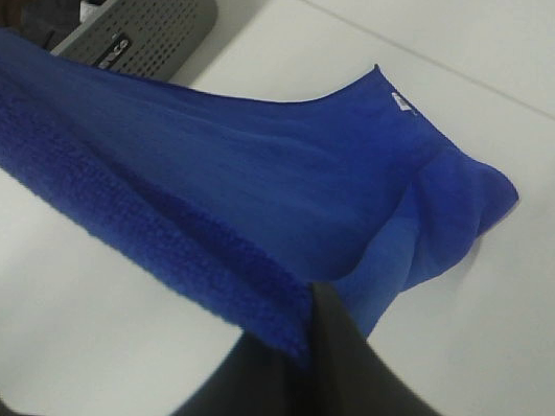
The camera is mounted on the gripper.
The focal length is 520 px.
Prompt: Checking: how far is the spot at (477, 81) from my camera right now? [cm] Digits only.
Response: 57.8

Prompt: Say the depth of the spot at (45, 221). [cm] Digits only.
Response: 62.6

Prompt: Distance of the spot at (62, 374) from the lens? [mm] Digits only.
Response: 553

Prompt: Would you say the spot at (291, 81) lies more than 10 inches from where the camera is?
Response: yep

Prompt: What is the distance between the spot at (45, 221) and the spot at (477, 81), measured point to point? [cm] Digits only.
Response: 52.1

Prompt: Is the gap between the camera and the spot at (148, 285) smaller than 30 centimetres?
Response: nope

